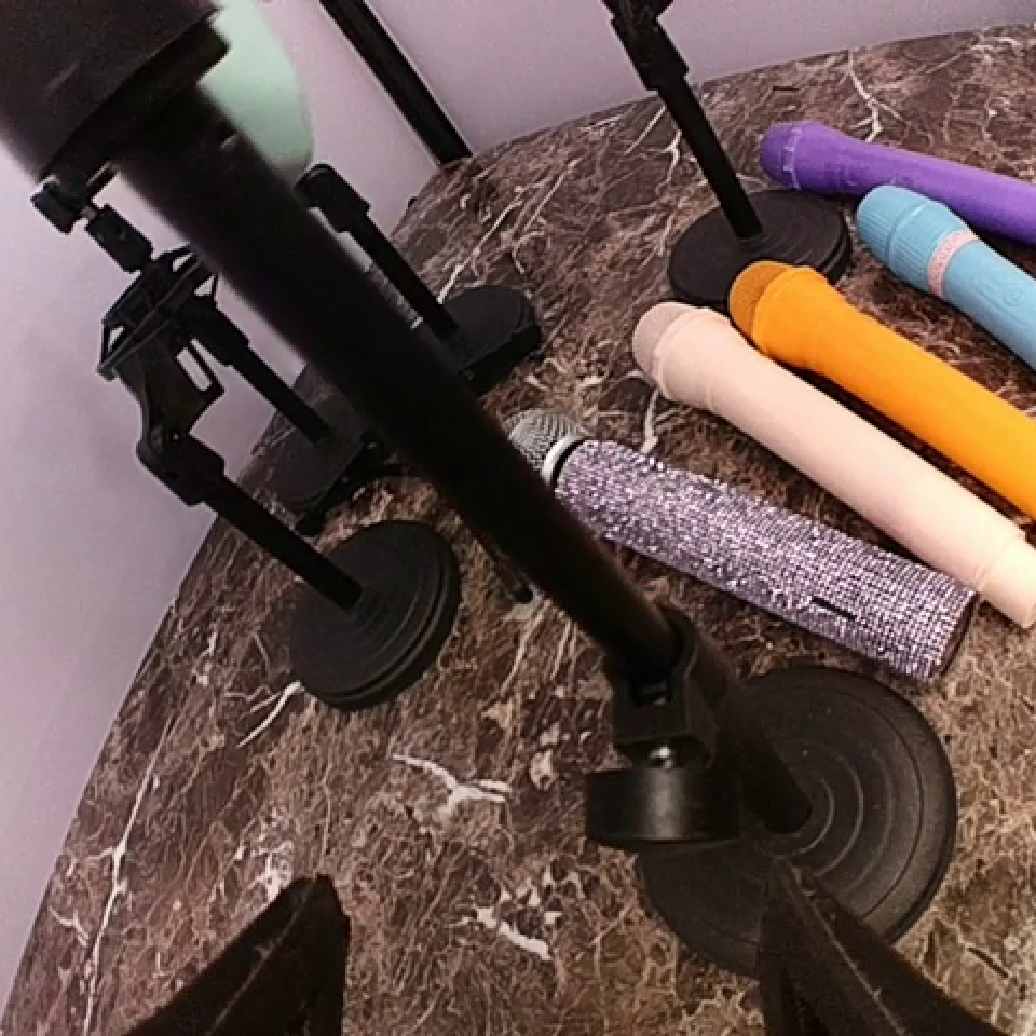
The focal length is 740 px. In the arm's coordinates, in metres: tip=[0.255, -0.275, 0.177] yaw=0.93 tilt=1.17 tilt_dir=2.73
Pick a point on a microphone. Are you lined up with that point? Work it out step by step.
Microphone: at (698, 361)
Spot straight below the gripper: (792, 966)
Gap right in the image ≈ 0.013 m (measured parallel to the ground, though from here the point appears left of the landing spot)
Gap up in the image ≈ 0.250 m
Image right, in the arm's axes = (cos(yaw), sin(yaw)) = (cos(0.93), sin(0.93)) = (0.598, 0.802)
Image up, in the arm's axes = (-sin(yaw), cos(yaw)) = (-0.802, 0.598)
Move = gap right * image right + gap up * image up = 0.013 * (0.598, 0.802) + 0.250 * (-0.802, 0.598) = (-0.193, 0.160) m
New position = tip + move = (0.255, -0.275) + (-0.193, 0.160) = (0.062, -0.115) m
Length of the move = sqrt((-0.193)^2 + 0.160^2) = 0.251 m
Lined up (within 0.02 m)? 0.251 >= 0.02, so no
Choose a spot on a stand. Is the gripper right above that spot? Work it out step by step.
Stand: at (795, 227)
Spot straight below the gripper: (792, 966)
Gap right in the image ≈ 0.087 m
Gap up in the image ≈ 0.353 m
Image right, in the arm's axes = (cos(yaw), sin(yaw)) = (cos(0.93), sin(0.93)) = (0.598, 0.802)
Image up, in the arm's axes = (-sin(yaw), cos(yaw)) = (-0.802, 0.598)
Move = gap right * image right + gap up * image up = 0.087 * (0.598, 0.802) + 0.353 * (-0.802, 0.598) = (-0.231, 0.281) m
New position = tip + move = (0.255, -0.275) + (-0.231, 0.281) = (0.024, 0.006) m
Length of the move = sqrt((-0.231)^2 + 0.281^2) = 0.364 m
Lined up (within 0.02 m)? 0.364 >= 0.02, so no
